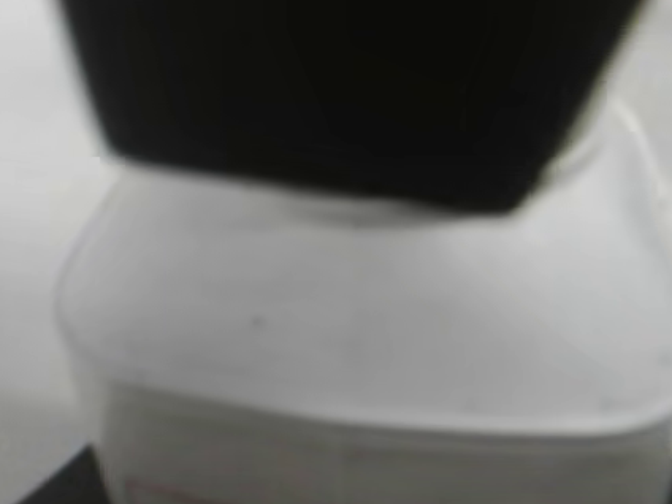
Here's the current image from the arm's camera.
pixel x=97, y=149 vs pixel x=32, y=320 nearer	pixel x=32, y=320
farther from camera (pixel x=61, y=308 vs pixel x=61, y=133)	pixel x=61, y=133
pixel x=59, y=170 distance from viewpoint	9.1 in
